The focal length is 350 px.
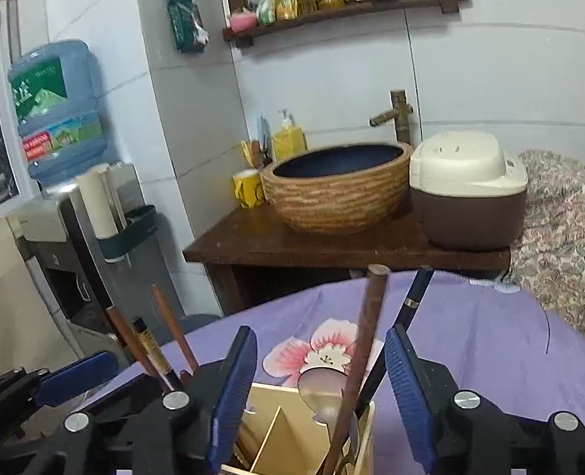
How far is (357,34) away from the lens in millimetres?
909

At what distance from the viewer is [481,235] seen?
0.57 m

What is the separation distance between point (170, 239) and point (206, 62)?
557 mm

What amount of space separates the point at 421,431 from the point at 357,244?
662 mm

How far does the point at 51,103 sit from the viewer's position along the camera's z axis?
69.2cm

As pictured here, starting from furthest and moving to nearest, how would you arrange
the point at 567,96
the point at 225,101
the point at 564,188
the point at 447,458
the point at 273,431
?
the point at 225,101, the point at 567,96, the point at 564,188, the point at 273,431, the point at 447,458

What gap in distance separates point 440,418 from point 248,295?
0.92 meters

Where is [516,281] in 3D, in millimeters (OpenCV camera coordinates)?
(436, 86, 577)

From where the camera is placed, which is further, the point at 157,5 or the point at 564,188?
the point at 157,5

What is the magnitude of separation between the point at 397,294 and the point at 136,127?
801mm

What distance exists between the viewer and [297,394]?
222 mm

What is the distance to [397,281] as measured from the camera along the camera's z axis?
53.1cm

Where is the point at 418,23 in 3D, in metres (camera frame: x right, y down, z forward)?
(0.351, -0.625, 0.822)

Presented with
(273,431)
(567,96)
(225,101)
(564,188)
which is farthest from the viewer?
(225,101)

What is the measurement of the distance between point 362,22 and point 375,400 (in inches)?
38.95

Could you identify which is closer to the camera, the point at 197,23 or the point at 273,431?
the point at 273,431

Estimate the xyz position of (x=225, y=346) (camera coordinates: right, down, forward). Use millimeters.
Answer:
(-103, 164, 503)

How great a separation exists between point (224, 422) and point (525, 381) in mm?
382

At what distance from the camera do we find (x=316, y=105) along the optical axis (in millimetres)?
1062

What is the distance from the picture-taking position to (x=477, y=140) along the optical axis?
617 millimetres

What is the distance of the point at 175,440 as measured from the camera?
0.07m

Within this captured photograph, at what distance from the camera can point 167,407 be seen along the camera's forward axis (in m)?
0.08

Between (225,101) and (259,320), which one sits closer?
(259,320)
